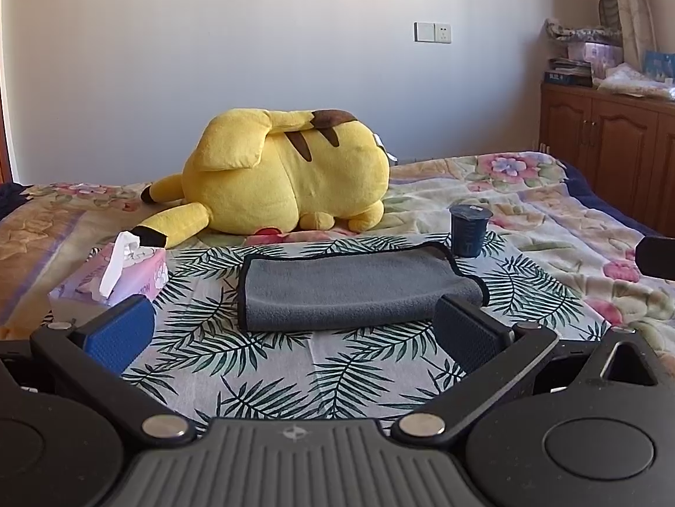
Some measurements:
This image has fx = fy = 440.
Question: Starting at the yellow plush toy in the picture, which horizontal direction leads toward the dark blue cup, left or right?
Answer: right

Question: Listing them right to left as the camera sees them, which should I name first, the dark blue cup or the yellow plush toy?
Answer: the dark blue cup

